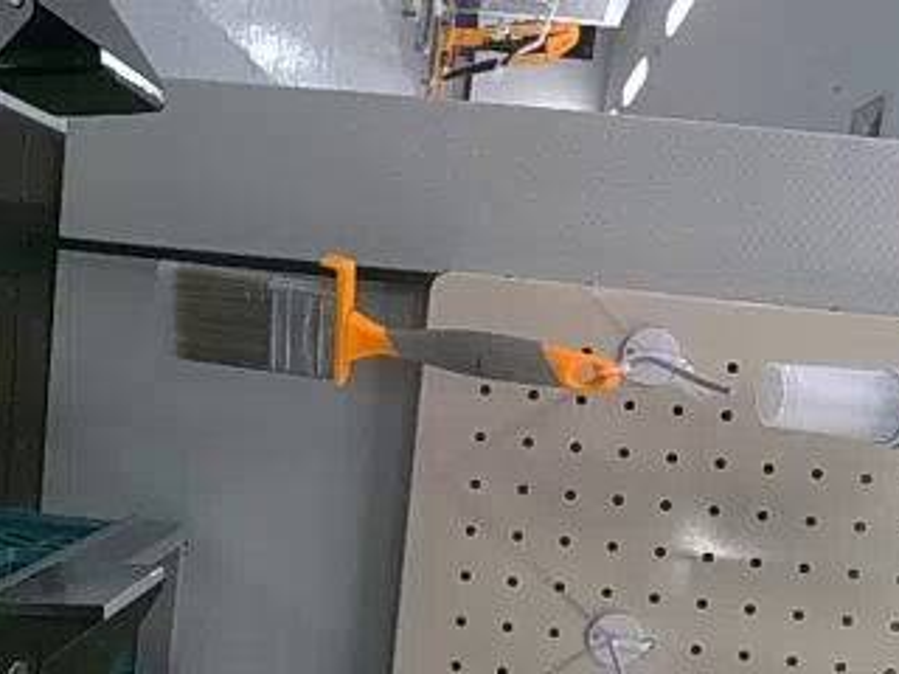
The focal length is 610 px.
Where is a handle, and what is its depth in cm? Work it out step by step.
Location: (467, 352)
Endpoints: (393, 342), (618, 374)
Size in the image = sqrt((618 - 393)**2 + (374 - 342)**2) = 227 px
Physical size ~ 11.2 cm
Depth = focal length * physical size / size in the image = 610 * 11.2 / 227 = 30.1 cm
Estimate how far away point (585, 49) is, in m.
3.266
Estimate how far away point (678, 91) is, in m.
2.777
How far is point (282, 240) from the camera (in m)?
0.393
